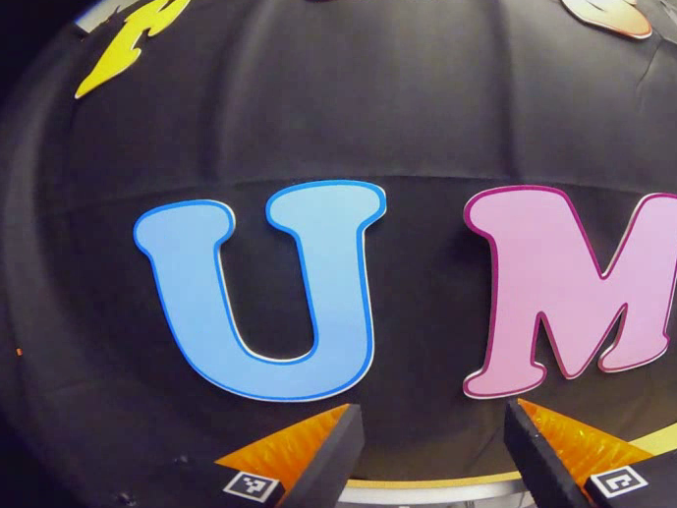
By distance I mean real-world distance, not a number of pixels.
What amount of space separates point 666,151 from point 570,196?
21.1 centimetres

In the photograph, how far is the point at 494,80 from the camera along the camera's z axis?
0.893 ft

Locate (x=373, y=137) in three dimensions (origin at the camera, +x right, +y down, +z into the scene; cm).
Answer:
(3.0, -13.7, 30.5)

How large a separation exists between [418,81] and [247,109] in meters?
0.193

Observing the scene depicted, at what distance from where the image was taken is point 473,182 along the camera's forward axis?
0.972 feet

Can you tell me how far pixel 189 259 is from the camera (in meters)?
0.354

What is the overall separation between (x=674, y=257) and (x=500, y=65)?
38.9 centimetres

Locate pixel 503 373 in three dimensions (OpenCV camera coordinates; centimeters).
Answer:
(20.0, 17.5, 32.9)

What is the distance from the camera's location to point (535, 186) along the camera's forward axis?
0.281m

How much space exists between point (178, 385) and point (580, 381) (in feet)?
2.058

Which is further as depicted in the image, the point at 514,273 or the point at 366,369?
the point at 366,369

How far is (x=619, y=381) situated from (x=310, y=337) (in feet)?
1.574

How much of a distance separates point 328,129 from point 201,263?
22.1 centimetres

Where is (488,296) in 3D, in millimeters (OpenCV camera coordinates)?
(165, 53, 315)

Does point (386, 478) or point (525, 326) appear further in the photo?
point (386, 478)

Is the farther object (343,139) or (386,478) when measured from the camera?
(386,478)

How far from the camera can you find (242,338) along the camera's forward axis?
37.2 centimetres

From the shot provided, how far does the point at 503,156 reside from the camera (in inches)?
11.25

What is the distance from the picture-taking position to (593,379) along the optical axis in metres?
0.311

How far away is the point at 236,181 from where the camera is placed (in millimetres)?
332

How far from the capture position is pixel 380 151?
30.6 cm
